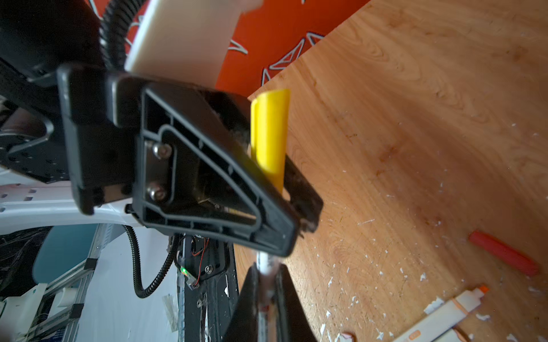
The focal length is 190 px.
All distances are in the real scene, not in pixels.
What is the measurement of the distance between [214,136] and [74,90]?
0.187ft

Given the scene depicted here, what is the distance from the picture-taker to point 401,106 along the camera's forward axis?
0.29 m

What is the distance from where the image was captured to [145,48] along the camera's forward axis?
0.301 feet

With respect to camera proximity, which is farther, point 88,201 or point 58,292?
point 58,292

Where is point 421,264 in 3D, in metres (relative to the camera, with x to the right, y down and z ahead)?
(0.163, 0.098, 0.204)

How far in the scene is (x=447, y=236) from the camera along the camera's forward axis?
0.20 metres

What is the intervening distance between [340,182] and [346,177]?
0.01 meters

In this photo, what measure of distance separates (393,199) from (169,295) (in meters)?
0.42

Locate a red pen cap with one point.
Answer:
[504, 256]

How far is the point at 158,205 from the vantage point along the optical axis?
91 mm

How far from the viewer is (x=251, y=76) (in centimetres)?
53.0

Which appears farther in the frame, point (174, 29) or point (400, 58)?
point (400, 58)

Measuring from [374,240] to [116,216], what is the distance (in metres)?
0.34

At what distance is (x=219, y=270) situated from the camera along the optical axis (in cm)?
32.7

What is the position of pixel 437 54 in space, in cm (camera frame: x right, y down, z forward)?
(25.6, -15.7, 28.9)

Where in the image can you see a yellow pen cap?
(269,133)

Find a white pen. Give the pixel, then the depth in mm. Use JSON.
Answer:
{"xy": [264, 262], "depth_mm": 77}

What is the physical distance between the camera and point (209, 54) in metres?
0.11

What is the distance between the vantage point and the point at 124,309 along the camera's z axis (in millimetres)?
422

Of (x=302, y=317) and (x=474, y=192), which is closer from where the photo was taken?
(x=302, y=317)
